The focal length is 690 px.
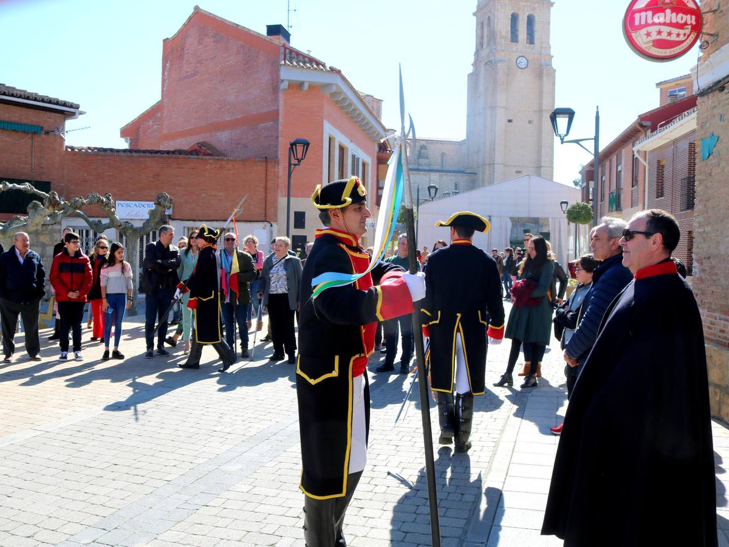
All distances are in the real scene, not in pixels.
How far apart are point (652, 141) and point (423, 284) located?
25.6 meters

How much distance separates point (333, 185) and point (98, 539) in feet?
7.84

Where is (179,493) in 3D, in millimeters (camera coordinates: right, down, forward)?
(-1245, 1479, 4630)

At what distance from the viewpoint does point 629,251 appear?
320 cm

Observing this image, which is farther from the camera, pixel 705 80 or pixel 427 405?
pixel 705 80

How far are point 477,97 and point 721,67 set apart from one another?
234ft

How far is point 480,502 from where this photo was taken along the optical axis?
4.48 m

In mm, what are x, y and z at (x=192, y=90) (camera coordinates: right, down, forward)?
(-6930, -7372, 27679)

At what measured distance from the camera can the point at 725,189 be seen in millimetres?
6989

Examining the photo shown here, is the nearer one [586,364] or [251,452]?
[586,364]

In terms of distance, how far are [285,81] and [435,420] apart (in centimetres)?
1868

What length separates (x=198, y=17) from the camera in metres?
27.1

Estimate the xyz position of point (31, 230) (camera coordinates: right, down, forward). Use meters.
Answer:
(-6.62, -0.85, 13.67)

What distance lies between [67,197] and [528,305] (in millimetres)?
18589

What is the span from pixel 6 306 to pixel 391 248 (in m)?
25.7

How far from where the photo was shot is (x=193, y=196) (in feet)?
75.1

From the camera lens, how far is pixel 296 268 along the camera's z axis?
1022 cm

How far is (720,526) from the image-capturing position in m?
4.07

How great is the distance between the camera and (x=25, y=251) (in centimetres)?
971

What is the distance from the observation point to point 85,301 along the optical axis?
9.96m

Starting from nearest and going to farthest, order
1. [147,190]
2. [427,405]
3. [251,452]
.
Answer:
[427,405] < [251,452] < [147,190]

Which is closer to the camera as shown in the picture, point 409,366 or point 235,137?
point 409,366

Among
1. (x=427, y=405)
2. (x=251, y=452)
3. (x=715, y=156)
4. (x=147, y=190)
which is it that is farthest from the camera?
(x=147, y=190)
